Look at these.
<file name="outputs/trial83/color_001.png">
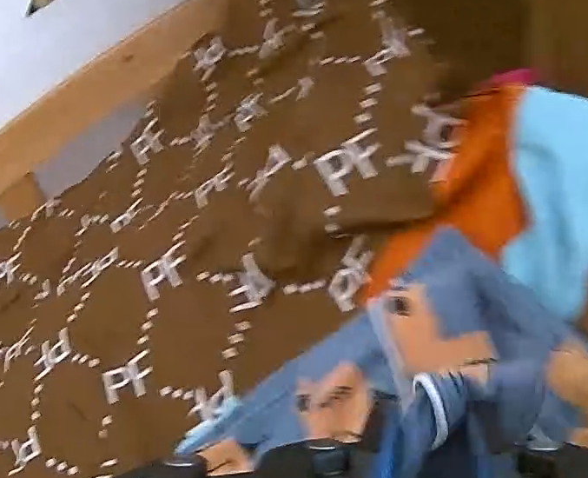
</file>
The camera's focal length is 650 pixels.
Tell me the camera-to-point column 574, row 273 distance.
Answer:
~19.1 cm
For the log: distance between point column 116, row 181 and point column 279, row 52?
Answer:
~21.5 cm
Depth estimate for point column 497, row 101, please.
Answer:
~25.5 cm
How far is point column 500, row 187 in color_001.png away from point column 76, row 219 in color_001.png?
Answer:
~45.2 cm
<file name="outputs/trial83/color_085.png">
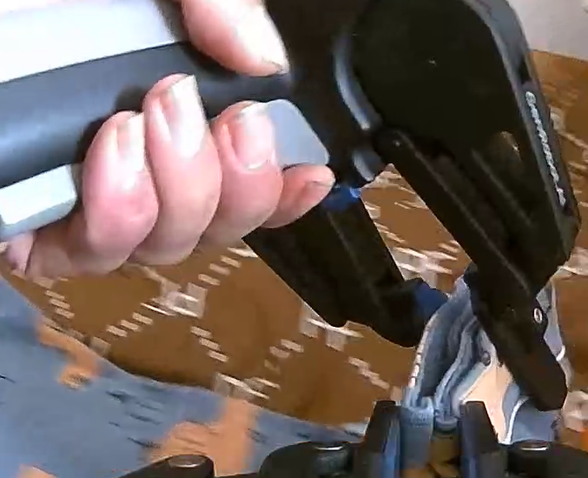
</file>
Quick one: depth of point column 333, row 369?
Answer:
~34.7 cm
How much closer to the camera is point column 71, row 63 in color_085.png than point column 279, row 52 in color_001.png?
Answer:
32.2 cm
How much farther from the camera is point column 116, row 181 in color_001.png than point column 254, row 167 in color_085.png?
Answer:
43.5 cm
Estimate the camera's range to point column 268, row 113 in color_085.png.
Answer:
~15.6 cm
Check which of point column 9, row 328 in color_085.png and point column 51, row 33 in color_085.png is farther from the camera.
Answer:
Point column 9, row 328 in color_085.png
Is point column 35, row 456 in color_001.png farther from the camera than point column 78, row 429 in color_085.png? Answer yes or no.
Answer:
Yes
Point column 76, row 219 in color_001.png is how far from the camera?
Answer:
~59.3 cm
